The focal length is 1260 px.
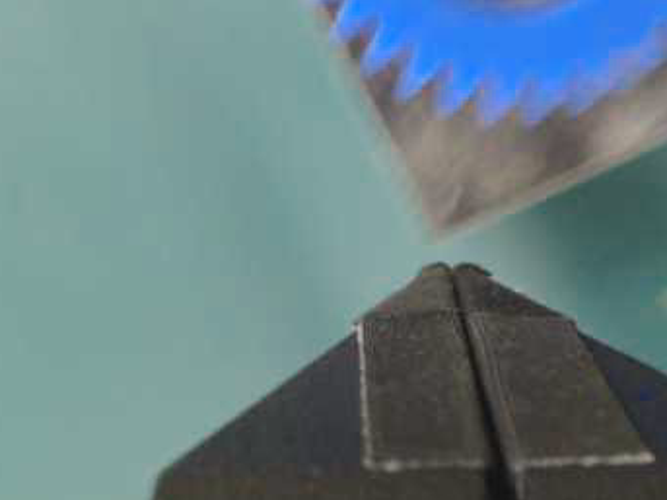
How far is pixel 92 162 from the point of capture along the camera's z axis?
0.279m

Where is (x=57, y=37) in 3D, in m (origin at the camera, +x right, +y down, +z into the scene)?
(-0.059, -0.045, 0.272)

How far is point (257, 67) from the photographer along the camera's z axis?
26.6 cm

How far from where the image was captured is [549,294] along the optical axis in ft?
0.881

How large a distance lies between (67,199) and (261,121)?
0.158 feet

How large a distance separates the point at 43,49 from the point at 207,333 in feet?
0.233

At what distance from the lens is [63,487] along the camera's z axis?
30.1 cm

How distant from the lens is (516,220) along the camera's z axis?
0.869 feet

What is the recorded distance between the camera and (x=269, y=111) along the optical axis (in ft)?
0.879

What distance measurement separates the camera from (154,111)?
27.3 centimetres

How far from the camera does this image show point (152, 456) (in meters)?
0.294

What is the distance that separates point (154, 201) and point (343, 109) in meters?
0.047

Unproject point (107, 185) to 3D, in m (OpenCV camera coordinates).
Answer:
(-0.049, -0.014, 0.279)

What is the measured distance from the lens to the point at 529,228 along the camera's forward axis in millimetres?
265

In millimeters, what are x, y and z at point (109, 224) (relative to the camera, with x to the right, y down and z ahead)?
(-49, -6, 282)

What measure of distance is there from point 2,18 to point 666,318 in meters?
0.155

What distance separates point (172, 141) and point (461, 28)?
103 mm
